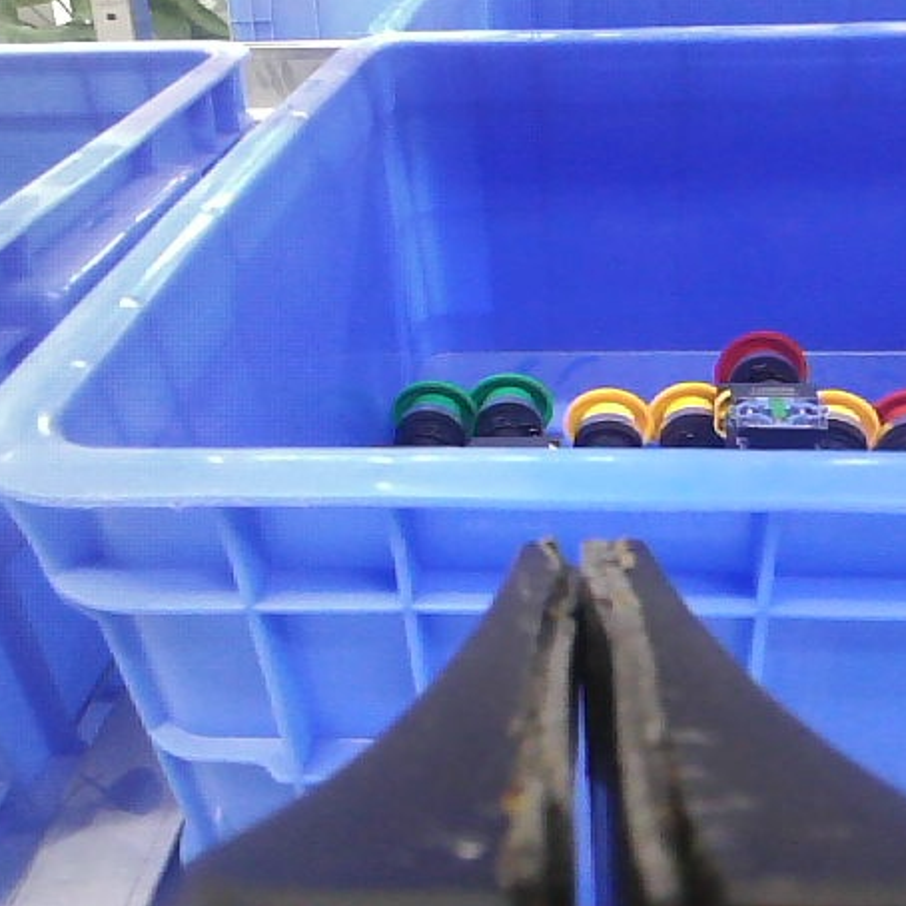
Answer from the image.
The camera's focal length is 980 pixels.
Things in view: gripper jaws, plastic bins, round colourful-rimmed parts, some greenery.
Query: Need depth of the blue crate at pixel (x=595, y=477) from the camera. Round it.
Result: Roughly 16 cm
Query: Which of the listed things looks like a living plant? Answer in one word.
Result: Greenery
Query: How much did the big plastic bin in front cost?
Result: Can't tell from the photo.
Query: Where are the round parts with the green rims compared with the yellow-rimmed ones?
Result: The green-rimmed parts are to the left of the yellow-rimmed ones.
